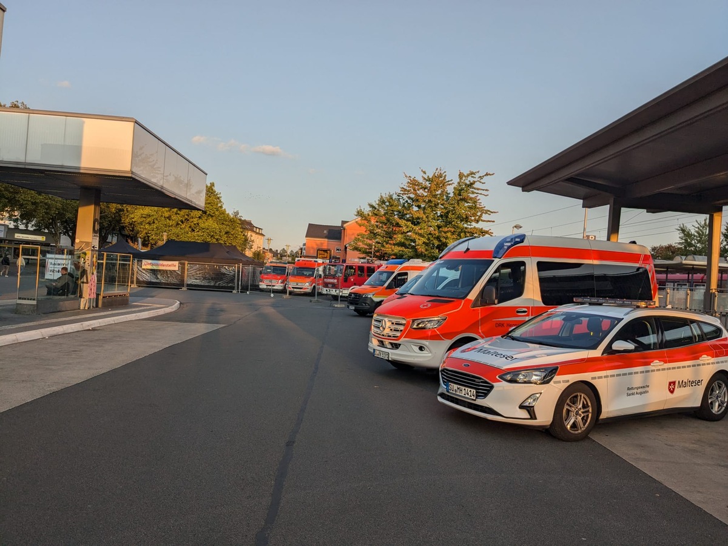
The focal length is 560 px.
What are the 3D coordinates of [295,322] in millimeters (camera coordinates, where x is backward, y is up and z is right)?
(-19875, -1752, -2440)

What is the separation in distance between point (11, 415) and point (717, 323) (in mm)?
9246

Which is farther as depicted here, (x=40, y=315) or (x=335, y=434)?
(x=40, y=315)

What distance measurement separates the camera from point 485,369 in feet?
21.1

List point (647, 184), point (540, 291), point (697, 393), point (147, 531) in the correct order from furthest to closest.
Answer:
point (647, 184) > point (540, 291) > point (697, 393) > point (147, 531)

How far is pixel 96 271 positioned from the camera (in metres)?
19.0

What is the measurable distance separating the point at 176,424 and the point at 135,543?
9.41ft

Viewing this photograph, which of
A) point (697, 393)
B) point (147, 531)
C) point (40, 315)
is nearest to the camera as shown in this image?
point (147, 531)

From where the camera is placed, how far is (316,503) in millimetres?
4219

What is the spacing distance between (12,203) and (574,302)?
44036mm

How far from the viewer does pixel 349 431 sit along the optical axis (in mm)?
6262

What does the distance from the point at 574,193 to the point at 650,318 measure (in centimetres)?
1554

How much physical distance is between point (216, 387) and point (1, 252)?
2612 cm

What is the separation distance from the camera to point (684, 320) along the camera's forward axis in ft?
24.9

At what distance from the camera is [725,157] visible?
1448 cm

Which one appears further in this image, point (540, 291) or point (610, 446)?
point (540, 291)

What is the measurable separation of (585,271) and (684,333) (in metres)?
3.58

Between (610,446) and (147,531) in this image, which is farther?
(610,446)

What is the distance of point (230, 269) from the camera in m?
39.5

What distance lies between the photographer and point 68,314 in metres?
16.7

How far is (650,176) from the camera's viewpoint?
18.1 meters

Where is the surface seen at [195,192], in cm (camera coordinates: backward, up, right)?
(-2253, 323, -676)

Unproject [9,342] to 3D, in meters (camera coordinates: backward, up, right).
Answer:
(-11.48, -1.42, -7.26)
